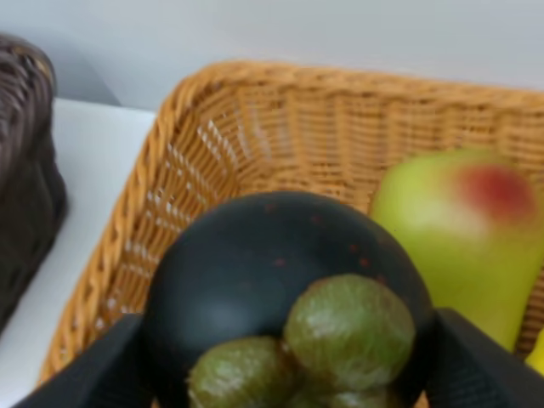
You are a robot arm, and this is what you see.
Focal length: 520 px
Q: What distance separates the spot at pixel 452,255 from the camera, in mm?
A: The depth of the spot at pixel 452,255 is 198 mm.
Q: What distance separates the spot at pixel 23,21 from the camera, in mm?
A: The depth of the spot at pixel 23,21 is 324 mm.
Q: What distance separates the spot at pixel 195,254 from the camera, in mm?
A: The depth of the spot at pixel 195,254 is 103 mm.
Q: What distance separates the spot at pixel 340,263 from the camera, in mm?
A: The depth of the spot at pixel 340,263 is 98 mm.
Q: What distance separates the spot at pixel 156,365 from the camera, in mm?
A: The depth of the spot at pixel 156,365 is 102 mm.
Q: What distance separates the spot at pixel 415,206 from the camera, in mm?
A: The depth of the spot at pixel 415,206 is 205 mm.
